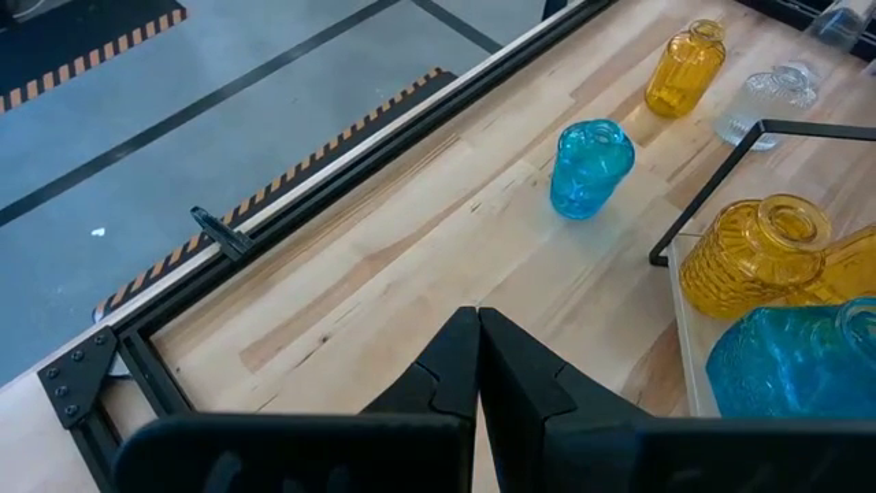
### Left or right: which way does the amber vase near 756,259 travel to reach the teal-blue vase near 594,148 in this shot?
left

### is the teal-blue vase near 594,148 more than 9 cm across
No

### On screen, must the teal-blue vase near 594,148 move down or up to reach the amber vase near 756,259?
down

